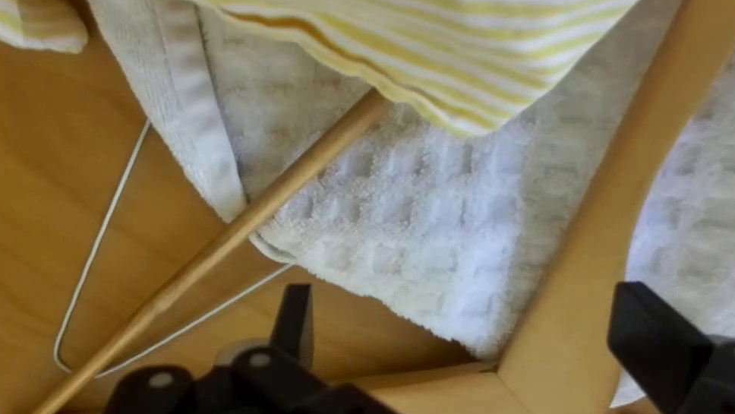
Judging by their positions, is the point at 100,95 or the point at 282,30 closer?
the point at 282,30

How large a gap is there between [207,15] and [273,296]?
0.115m

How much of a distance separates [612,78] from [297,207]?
4.68 inches

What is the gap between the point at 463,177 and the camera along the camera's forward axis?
0.668 feet

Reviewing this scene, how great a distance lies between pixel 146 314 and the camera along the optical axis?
0.235 meters

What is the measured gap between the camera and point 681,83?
172 mm

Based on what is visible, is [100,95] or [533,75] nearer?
[533,75]

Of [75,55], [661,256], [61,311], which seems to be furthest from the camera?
[61,311]

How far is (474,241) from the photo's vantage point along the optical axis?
205 mm

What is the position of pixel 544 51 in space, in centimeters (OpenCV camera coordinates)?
(4.3, -3.8, 13.9)

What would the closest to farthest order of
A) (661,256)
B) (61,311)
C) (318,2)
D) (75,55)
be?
(318,2), (661,256), (75,55), (61,311)

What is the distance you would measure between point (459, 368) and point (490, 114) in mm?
106

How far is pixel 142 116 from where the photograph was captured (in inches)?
9.15

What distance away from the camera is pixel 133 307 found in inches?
9.90

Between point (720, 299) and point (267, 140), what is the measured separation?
0.174 metres

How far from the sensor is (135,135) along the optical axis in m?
0.234

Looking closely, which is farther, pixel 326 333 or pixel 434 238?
pixel 326 333

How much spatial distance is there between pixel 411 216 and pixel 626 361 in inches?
3.39

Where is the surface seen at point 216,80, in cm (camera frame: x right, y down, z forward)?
(-6.0, -5.0, 22.2)

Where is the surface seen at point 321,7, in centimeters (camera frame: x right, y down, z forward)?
(-1.2, -5.3, 15.1)

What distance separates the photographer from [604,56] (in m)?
0.187

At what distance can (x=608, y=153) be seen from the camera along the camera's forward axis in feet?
0.617

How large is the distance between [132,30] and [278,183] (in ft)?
0.261
